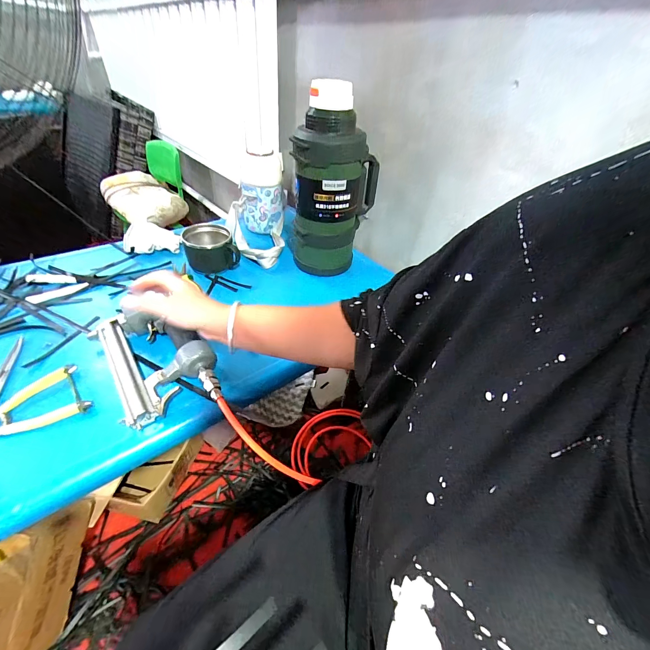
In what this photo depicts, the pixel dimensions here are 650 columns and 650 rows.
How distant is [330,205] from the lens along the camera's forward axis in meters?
0.62

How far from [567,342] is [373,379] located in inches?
8.20

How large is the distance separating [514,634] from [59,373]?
58.0cm

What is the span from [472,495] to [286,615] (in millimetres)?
228

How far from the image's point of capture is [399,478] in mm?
213

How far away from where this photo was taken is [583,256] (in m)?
0.15

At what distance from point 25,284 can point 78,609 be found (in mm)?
684

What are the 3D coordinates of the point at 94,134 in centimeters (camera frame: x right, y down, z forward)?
(-142.5, -117.8, 183.4)

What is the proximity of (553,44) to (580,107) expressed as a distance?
0.09m

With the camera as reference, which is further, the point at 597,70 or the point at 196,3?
the point at 196,3

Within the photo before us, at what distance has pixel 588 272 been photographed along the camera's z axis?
146 millimetres

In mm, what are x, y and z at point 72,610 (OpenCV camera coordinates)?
(-526, 597, 620)

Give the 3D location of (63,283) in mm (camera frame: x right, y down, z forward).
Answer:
(-549, -86, 623)

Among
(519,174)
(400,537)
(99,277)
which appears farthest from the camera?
(99,277)

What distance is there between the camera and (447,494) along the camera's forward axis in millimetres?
169

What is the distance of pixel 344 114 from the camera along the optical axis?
1.740 ft

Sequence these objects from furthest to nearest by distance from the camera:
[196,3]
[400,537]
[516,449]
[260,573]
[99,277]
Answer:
[196,3] → [99,277] → [260,573] → [400,537] → [516,449]

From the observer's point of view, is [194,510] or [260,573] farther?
[194,510]

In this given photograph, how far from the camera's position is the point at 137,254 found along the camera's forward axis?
2.408ft

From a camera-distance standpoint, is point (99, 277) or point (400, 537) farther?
point (99, 277)

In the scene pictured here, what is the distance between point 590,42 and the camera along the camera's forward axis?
393 mm

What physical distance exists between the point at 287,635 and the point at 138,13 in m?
2.27

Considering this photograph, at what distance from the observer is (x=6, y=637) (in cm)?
46.6
